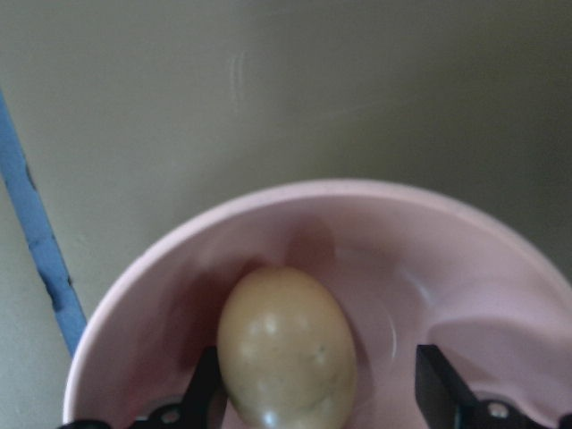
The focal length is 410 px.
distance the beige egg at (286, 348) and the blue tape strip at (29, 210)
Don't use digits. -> One hundred one millimetres.
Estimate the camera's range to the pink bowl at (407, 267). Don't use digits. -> One hundred forty-two millimetres.
